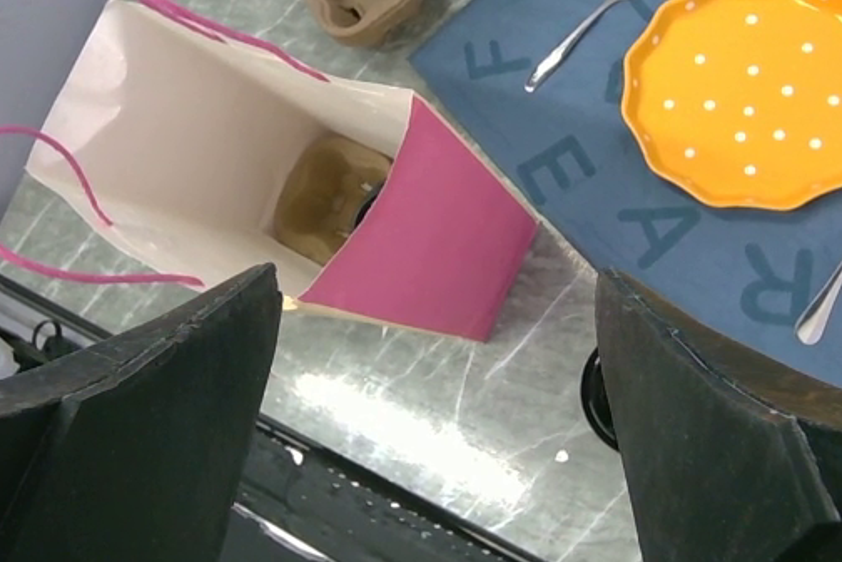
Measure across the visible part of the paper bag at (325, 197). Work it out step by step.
Physical size ≈ 32.9 cm
Edge pixels: (63, 86), (513, 278)
Apparent size = √((513 − 63)² + (278 − 86)²) = 489 px
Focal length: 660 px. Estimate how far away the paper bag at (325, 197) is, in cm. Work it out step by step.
Depth = focal length × physical size / apparent size = 660 × 32.9 / 489 = 44.4 cm
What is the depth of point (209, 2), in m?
0.732
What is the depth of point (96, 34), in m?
0.379
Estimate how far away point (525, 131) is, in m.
0.564
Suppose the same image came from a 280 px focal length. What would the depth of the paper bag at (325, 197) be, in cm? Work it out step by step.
Depth = focal length × physical size / apparent size = 280 × 32.9 / 489 = 18.8 cm
